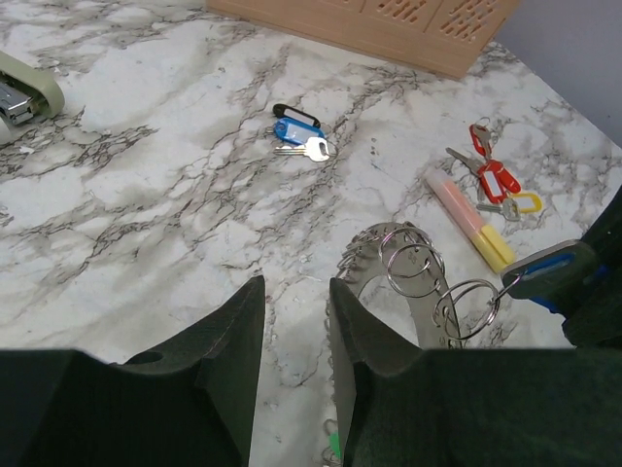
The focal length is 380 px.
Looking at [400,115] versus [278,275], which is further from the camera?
[400,115]

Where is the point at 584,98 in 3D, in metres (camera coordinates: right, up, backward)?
(0.411, 0.212, -0.573)

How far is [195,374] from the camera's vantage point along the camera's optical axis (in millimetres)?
65

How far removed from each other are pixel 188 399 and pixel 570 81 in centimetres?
71.0

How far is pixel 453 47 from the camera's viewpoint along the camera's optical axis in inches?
17.94

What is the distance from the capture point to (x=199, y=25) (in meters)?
0.394

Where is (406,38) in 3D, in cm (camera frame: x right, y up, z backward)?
(10.8, 23.4, -44.4)

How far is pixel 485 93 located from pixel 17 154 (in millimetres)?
520

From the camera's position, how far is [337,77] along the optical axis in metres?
0.424

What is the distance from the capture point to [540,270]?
0.105 m

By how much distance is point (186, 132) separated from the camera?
1.059 feet

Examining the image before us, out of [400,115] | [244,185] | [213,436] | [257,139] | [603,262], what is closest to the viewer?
[213,436]

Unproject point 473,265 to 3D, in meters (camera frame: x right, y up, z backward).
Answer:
(0.148, -0.025, -0.353)

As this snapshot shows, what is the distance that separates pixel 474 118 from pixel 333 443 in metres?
0.408

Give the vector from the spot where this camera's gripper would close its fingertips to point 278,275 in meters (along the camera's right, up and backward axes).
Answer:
(-0.020, -0.009, -0.137)

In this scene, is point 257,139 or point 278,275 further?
point 257,139

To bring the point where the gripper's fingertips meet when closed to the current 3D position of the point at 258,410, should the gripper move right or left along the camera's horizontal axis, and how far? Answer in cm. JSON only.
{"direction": "left", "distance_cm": 2.9}

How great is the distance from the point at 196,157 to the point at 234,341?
0.826 ft

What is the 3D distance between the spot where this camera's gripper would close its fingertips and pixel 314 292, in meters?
0.142

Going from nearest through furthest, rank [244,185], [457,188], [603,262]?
[603,262] → [244,185] → [457,188]

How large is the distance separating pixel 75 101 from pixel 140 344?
0.207 metres

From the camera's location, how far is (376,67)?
45.6 centimetres

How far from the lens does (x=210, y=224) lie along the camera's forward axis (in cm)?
28.9

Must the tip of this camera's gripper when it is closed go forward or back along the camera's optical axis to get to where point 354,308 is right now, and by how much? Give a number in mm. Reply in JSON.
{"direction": "back", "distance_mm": 41}

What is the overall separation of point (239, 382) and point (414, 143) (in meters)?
0.364

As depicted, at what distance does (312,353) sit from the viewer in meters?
0.266

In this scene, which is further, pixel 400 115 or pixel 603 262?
pixel 400 115
